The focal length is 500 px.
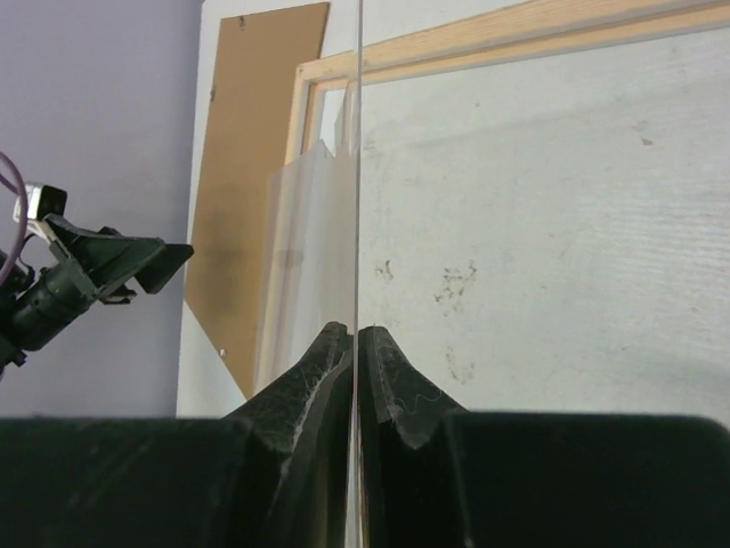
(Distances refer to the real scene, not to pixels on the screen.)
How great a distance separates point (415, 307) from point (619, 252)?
138mm

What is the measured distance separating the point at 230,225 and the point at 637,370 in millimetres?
502

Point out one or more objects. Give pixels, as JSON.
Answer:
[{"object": "clear sheet", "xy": [355, 171]}]

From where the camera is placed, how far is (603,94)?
0.732 feet

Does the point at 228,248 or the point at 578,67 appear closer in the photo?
the point at 578,67

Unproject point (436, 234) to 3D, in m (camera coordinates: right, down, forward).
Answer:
(0.045, -0.025, 0.311)

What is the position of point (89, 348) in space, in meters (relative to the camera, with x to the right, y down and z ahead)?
(-0.422, 0.114, 0.752)

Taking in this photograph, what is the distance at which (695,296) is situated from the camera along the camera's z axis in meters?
0.190

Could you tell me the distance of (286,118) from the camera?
1.617 ft

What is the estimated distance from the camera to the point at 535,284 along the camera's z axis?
0.819ft

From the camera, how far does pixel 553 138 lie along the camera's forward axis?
245 mm

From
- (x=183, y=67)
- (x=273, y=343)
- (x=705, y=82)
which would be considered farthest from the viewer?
(x=183, y=67)

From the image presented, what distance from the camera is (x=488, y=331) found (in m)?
0.273

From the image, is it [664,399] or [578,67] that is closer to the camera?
[664,399]

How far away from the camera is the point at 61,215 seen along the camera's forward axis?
1.848 ft

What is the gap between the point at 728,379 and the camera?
7.08 inches

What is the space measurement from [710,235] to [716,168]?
0.026 meters

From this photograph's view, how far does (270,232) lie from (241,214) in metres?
0.091
